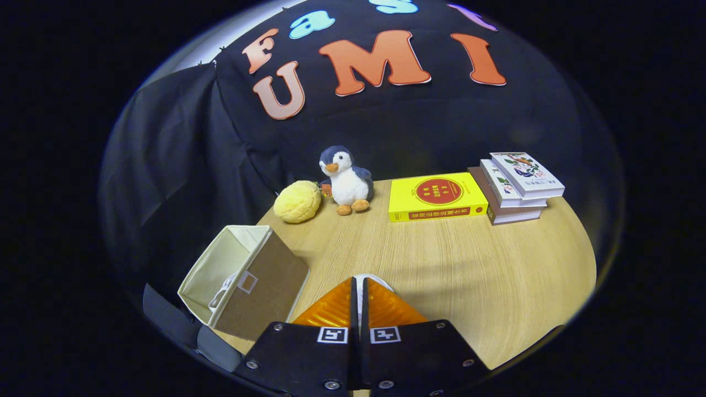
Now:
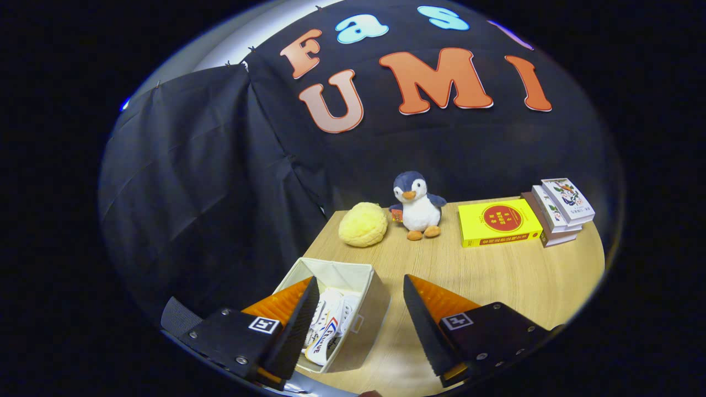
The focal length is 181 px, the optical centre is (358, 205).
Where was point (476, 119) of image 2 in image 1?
[414, 95]
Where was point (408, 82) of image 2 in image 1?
[344, 67]
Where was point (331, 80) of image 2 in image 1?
[278, 72]
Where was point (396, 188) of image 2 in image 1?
[320, 162]
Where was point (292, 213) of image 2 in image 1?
[248, 198]
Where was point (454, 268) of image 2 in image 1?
[376, 241]
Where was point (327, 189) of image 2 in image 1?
[281, 174]
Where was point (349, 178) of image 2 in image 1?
[298, 162]
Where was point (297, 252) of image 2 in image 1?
hidden
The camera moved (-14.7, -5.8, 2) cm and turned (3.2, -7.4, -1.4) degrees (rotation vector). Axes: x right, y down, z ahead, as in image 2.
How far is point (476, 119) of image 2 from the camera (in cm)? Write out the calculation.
Same point in image 1: (414, 95)
Lens distortion: too large to triangulate
Estimated depth ≈ 46.2 cm
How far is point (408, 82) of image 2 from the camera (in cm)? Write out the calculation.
Same point in image 1: (344, 67)
Lens distortion: too large to triangulate
Estimated depth ≈ 47.8 cm
